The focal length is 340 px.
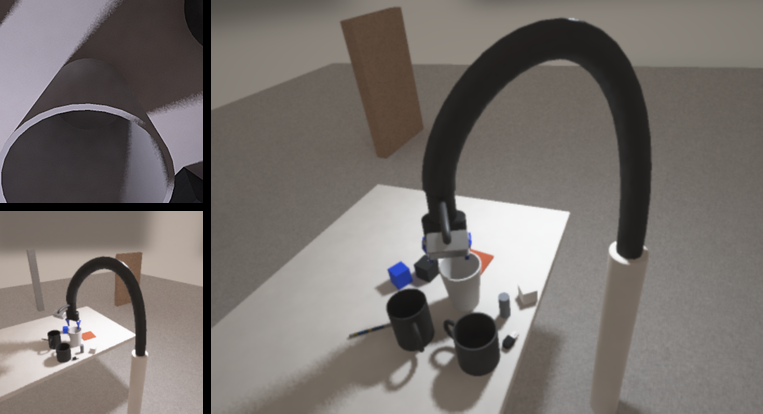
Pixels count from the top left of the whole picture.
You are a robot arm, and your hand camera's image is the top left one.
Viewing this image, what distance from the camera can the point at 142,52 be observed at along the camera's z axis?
253mm

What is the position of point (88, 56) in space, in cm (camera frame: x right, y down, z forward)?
(-1.0, -3.3, 25.4)

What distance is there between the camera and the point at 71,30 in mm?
245

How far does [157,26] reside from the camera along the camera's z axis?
245 mm

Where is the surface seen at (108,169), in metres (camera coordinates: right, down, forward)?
(0.005, 0.046, 0.234)

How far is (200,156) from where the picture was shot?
294 millimetres

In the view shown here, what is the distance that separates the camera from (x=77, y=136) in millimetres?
265

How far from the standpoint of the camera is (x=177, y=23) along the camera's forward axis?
0.24m

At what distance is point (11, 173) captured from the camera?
18.3cm

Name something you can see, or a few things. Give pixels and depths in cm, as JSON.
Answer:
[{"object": "cup", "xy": [86, 158], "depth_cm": 24.7}, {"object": "block", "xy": [182, 202], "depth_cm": 27.2}]

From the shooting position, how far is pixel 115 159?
0.781 feet

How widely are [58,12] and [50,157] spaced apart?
0.10 metres
